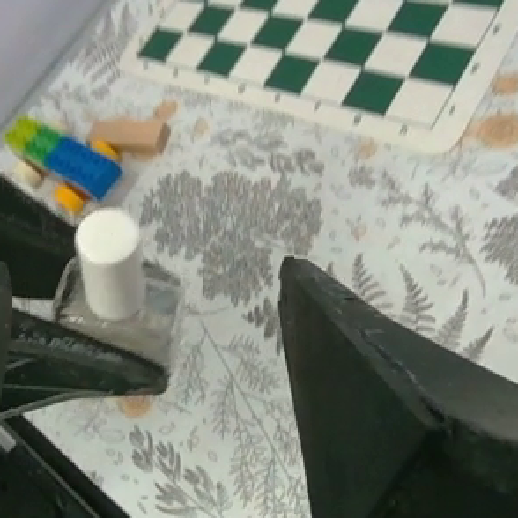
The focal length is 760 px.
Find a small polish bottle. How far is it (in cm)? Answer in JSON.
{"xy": [115, 300], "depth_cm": 19.5}
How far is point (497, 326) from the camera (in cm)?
44.3
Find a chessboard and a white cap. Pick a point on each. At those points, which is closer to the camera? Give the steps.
Chessboard: at (344, 7), depth ≈ 63.3 cm
White cap: at (110, 245), depth ≈ 18.1 cm
Depths: 18.1 < 63.3
Closer: white cap
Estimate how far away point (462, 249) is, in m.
0.478
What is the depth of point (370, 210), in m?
0.522
